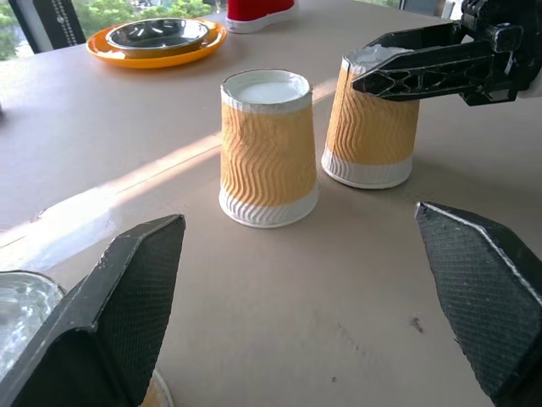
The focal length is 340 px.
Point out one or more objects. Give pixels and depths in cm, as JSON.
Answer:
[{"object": "held cup", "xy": [369, 127], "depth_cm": 24.2}]

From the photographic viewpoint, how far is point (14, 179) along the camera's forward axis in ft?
0.934

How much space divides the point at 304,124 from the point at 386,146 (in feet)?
0.255

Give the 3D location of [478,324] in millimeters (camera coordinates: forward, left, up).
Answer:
(72, -45, -26)

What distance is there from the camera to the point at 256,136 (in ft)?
0.671

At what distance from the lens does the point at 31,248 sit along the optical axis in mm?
224

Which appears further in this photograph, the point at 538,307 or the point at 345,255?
the point at 345,255

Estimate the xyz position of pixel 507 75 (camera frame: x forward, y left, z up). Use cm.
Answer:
(18.9, -13.7, 7.6)

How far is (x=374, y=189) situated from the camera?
27.2 cm

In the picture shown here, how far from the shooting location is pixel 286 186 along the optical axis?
0.225 m

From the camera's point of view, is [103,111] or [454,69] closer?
[454,69]

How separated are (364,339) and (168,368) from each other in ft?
0.344

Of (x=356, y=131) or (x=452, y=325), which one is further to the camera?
(x=356, y=131)

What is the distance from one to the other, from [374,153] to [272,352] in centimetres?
16.3

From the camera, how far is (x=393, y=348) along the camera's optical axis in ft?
0.573

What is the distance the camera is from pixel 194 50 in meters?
0.482

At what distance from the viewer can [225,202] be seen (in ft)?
0.816

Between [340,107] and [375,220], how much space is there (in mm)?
89
